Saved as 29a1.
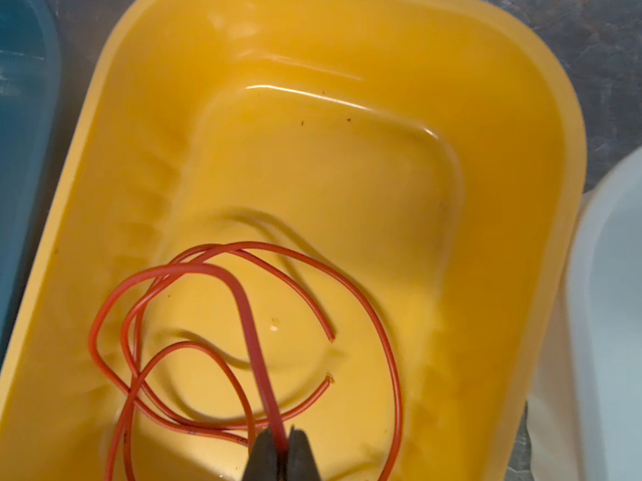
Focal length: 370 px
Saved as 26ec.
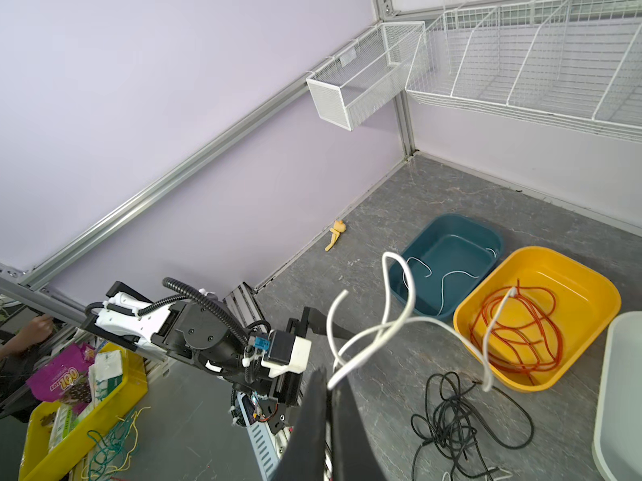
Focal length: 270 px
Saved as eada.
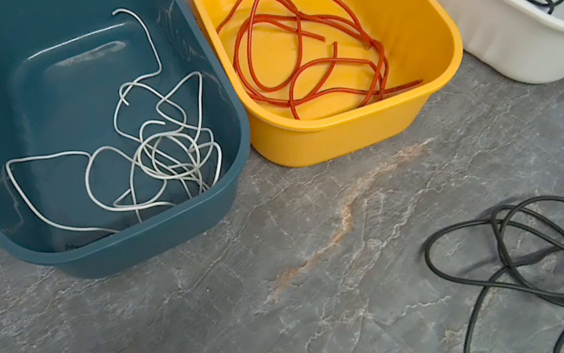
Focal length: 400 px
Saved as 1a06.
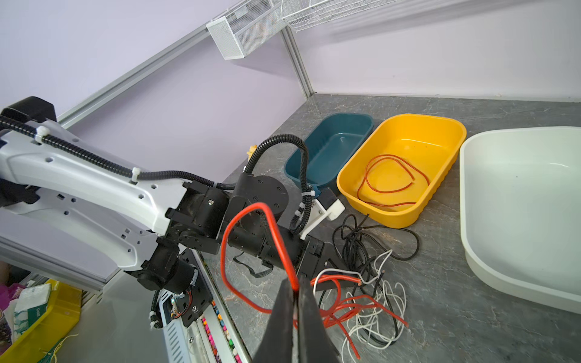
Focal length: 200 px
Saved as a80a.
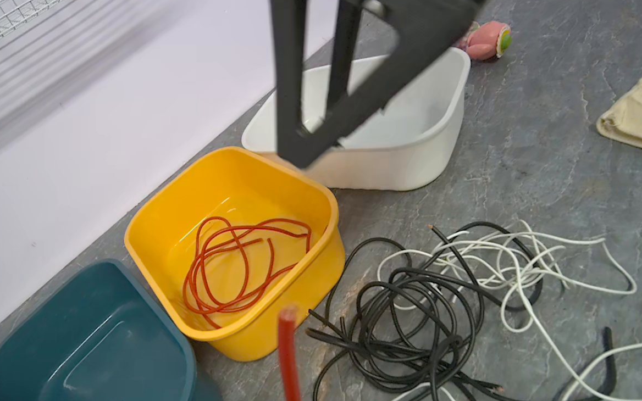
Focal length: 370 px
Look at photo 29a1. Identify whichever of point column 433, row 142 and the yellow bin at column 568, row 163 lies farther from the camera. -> point column 433, row 142
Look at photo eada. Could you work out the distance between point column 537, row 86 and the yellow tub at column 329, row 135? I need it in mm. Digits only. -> 213
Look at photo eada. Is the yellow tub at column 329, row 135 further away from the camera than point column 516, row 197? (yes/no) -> No
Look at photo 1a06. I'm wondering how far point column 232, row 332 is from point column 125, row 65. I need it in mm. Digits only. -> 679
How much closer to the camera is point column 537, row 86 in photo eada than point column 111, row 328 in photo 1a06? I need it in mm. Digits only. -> 138
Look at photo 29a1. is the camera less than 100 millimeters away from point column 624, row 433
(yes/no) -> No
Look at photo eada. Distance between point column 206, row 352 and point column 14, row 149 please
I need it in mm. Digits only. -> 204
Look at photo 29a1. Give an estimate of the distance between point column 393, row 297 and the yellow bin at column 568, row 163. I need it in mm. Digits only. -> 84
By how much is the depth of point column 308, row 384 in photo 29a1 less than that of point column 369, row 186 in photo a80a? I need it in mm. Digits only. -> 221
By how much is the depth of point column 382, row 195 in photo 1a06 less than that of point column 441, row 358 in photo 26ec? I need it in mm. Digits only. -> 106
